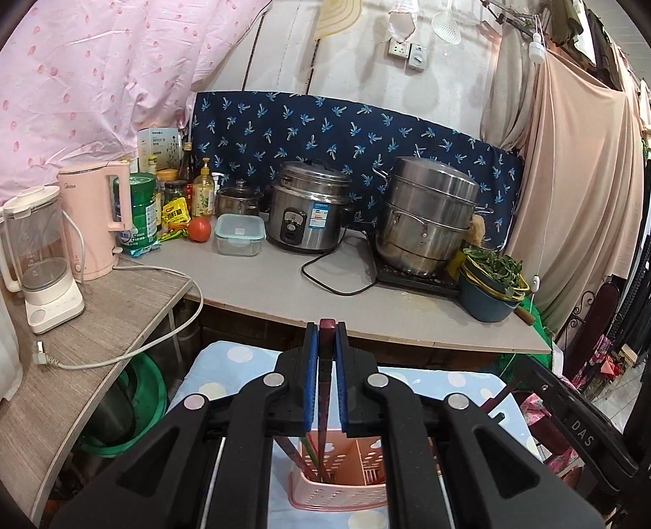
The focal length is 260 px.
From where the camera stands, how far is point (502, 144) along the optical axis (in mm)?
858

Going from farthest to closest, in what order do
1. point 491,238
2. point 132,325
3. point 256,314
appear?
point 491,238
point 256,314
point 132,325

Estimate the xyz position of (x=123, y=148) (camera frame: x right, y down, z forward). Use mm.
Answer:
(-645, -368, 582)

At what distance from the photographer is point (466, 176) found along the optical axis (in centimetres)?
62.2

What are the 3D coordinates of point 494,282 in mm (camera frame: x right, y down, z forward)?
(448, 49, 586)

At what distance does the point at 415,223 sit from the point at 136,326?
67.2 cm

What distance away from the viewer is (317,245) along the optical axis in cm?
79.4

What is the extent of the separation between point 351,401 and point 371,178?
0.986 m

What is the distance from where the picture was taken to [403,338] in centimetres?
53.7

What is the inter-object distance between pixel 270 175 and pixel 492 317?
94.9 centimetres

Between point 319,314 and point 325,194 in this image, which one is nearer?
point 319,314

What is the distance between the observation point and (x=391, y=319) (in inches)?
23.29

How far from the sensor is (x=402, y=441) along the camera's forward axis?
0.050 m

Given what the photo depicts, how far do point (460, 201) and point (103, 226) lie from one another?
869 mm

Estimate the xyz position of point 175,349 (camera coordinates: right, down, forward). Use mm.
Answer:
(-390, 223, 571)

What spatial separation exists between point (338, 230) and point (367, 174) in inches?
11.46

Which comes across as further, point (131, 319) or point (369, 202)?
point (369, 202)

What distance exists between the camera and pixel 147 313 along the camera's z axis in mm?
382

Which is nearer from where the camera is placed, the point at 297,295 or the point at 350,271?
the point at 297,295

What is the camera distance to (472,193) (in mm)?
626

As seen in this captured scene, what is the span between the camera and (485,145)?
0.853m

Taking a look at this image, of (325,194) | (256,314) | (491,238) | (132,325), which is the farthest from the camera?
(491,238)

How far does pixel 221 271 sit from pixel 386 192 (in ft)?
1.681
